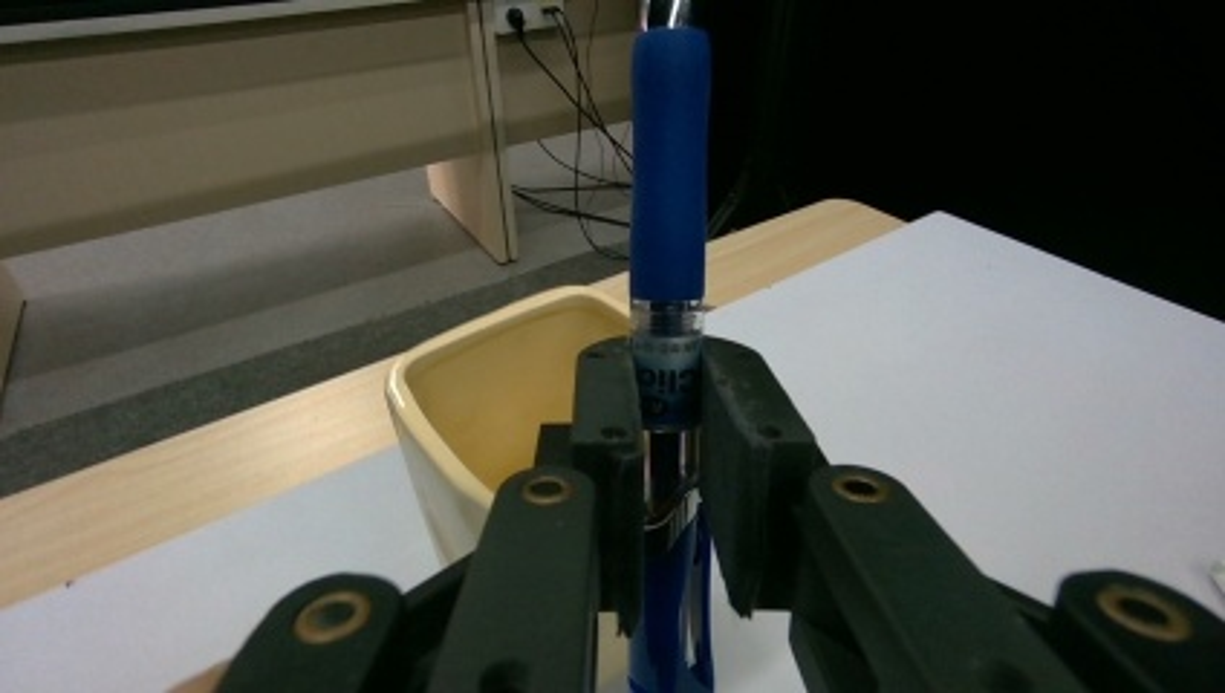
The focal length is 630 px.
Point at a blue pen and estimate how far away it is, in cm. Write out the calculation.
Pixel: (668, 642)
Edge pixels: (631, 347), (700, 347)
Span in pixels = 700 - 631 = 69 px
Physical span ~ 1.1 cm
Distance from the camera = focal length * physical span / span in pixels = 630 * 1.1 / 69 = 10.0 cm
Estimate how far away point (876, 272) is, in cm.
45.5
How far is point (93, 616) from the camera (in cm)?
24.9
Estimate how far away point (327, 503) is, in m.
0.29
